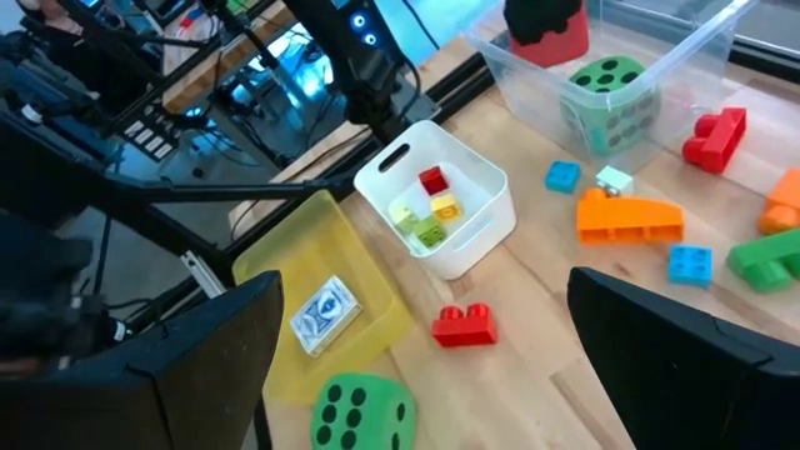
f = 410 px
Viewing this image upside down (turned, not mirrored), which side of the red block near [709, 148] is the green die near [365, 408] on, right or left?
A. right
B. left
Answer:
A
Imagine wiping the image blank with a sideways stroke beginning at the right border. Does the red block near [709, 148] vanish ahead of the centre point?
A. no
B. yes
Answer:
B
